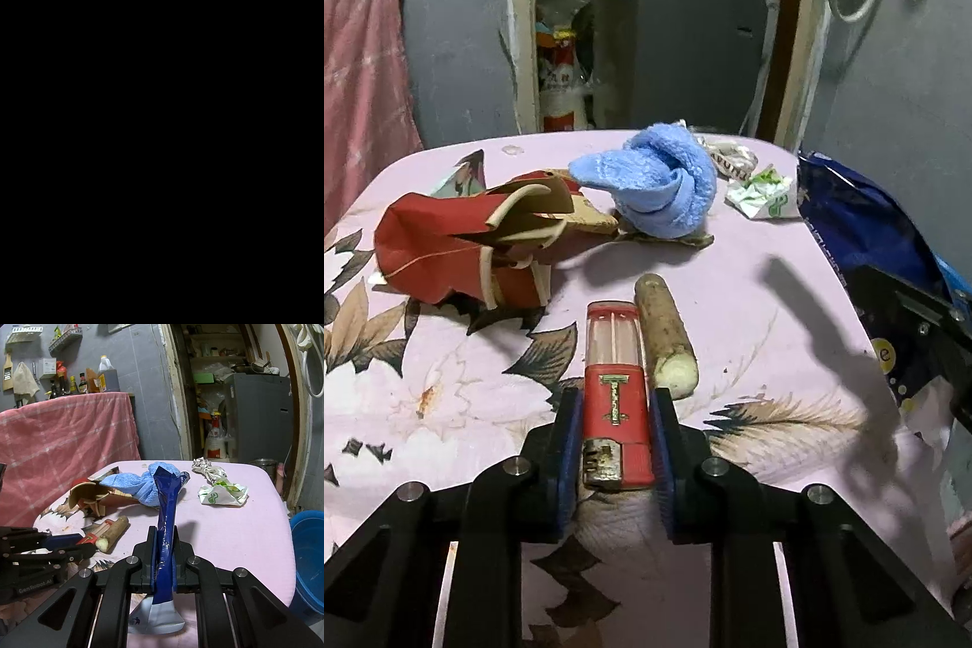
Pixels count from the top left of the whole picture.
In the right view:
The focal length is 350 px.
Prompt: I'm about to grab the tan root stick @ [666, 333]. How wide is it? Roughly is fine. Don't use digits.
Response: two centimetres

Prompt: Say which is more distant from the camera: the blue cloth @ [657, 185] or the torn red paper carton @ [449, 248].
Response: the blue cloth

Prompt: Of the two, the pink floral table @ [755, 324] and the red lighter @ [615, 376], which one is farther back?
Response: the pink floral table

